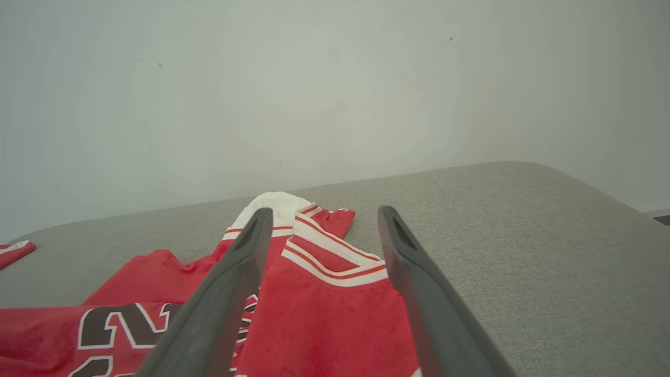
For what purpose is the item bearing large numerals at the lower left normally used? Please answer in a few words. Wearing, typically as sports clothing
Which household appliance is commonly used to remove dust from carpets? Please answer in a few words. A vacuum cleaner
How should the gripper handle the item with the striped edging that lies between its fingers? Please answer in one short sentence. It should pinch a fold of the fabric gently and lift slowly to avoid snagging or stretching it.
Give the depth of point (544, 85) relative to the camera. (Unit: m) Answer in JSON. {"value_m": 0.526}
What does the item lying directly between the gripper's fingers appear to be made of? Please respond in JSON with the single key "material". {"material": "fabric"}
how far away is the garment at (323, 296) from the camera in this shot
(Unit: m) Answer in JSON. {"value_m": 0.206}
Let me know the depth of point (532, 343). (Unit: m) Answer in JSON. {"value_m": 0.167}
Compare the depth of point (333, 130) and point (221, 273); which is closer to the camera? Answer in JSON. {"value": "point (221, 273)"}
